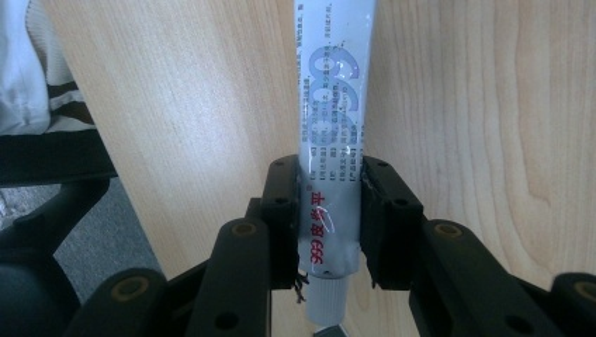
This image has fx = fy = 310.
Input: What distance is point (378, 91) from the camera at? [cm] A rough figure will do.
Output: I'd estimate 17cm.
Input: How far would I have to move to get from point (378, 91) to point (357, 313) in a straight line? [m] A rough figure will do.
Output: I'd say 0.15m.
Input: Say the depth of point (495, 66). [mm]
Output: Roughly 172mm.
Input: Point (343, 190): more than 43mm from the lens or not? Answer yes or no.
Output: Yes.
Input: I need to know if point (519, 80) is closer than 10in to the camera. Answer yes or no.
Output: Yes.
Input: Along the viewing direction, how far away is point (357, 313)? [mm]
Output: The depth is 216mm.
